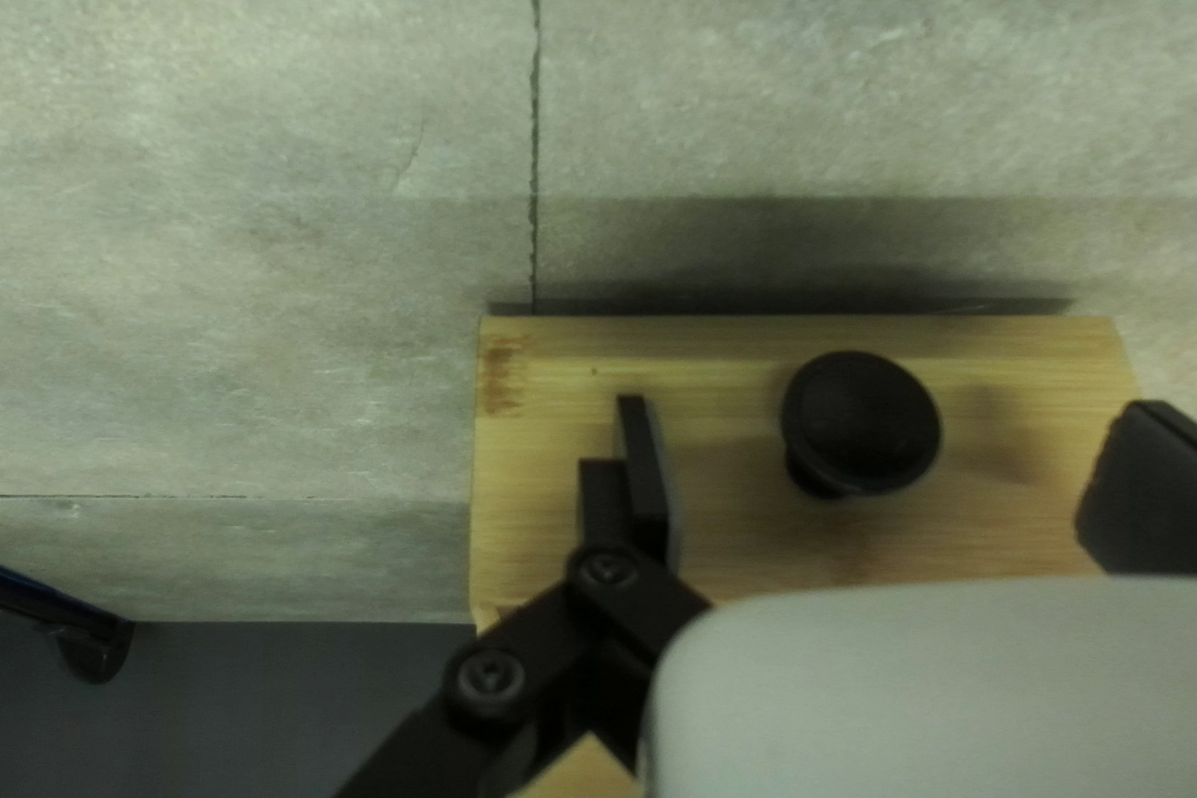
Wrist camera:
The true width of the round black knob at [859, 420] is 3.2 centimetres.
The z-distance from the camera to the round black knob at [859, 420] is 16.3 centimetres.
